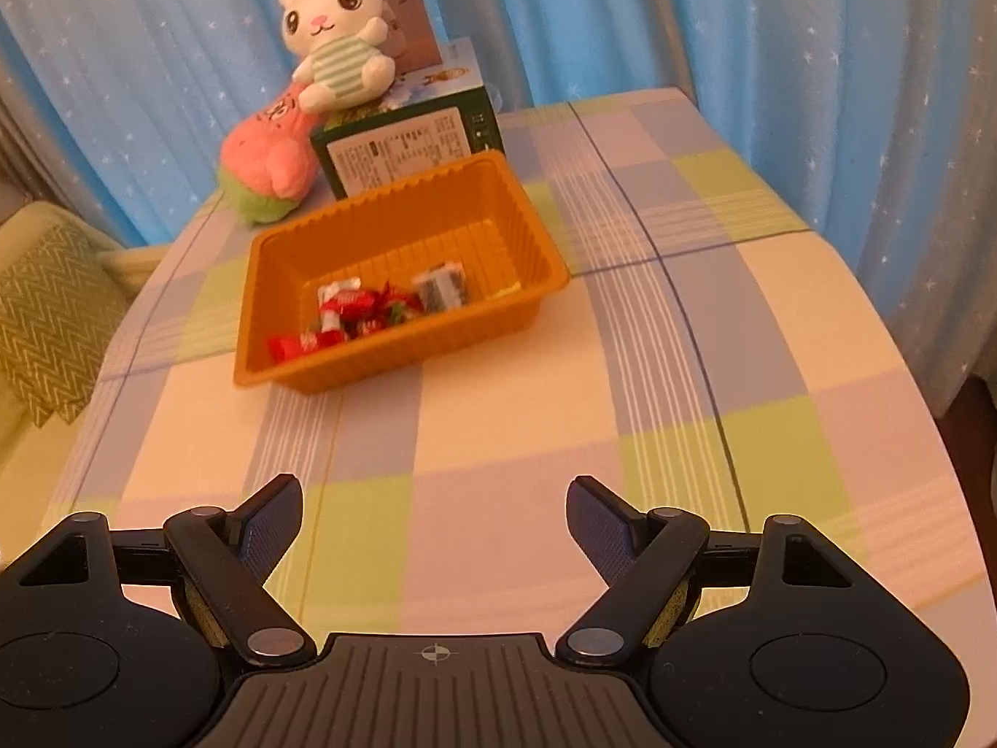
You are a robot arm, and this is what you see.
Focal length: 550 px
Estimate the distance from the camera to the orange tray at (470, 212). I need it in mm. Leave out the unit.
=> 550
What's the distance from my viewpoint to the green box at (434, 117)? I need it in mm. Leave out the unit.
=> 550
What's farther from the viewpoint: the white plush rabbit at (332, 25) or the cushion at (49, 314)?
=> cushion
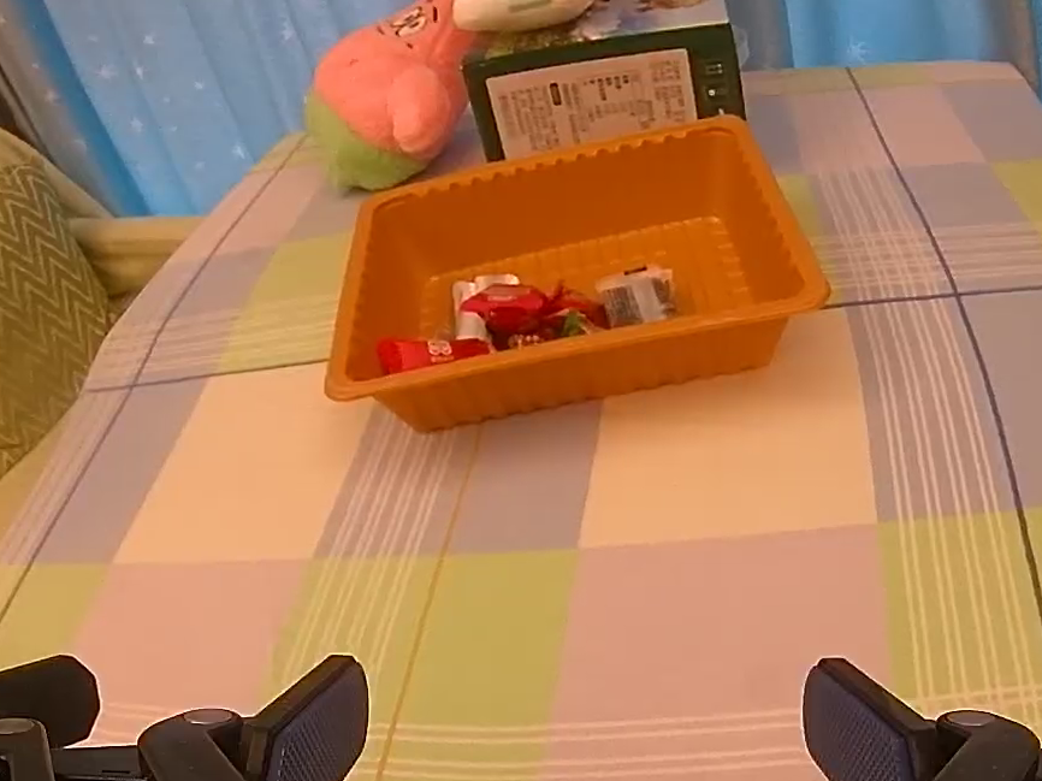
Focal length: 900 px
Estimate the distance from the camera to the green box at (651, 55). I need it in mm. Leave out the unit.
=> 612
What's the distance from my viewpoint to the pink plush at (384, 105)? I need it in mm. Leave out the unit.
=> 703
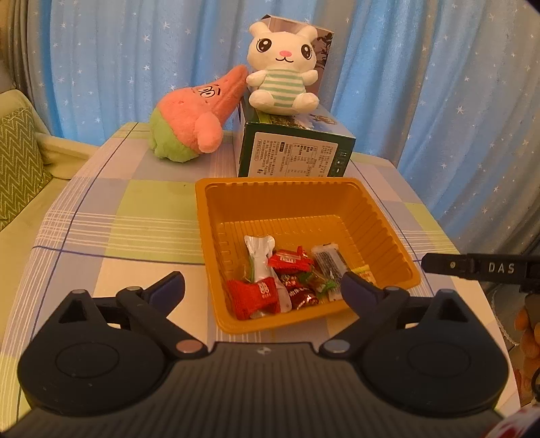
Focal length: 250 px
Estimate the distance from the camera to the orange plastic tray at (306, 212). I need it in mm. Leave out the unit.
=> 416
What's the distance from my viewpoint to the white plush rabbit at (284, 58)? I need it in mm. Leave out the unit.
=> 359
